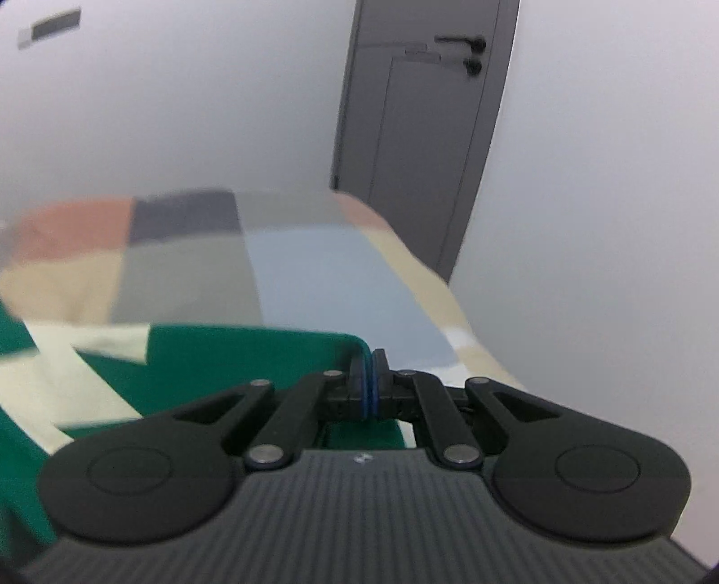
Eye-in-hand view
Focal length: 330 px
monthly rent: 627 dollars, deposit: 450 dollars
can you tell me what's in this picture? a black gripper is in front of a green and white cloth and a colorful patchwork-patterned surface, with pale walls and a grey door behind.
Which is closest to the camera between the white wall @ (179, 112) and pixel (334, 157)? The white wall @ (179, 112)
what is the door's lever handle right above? a small black lock knob
Is the black handle @ (478, 44) at a shallower depth than pixel (248, 180)? Answer yes or no. Yes
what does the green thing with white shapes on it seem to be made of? it looks like it's made of fabric.
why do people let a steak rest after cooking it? resting helps the meat hold on to its juices when you cut it.
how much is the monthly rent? the monthly rent is 627 dollars.
Is pixel (536, 269) in excess of 130 centimetres from the lens? Answer yes or no. No
Let me know whether the grey door @ (422, 148) is farther from the camera than 81 centimetres. Answer yes or no. Yes
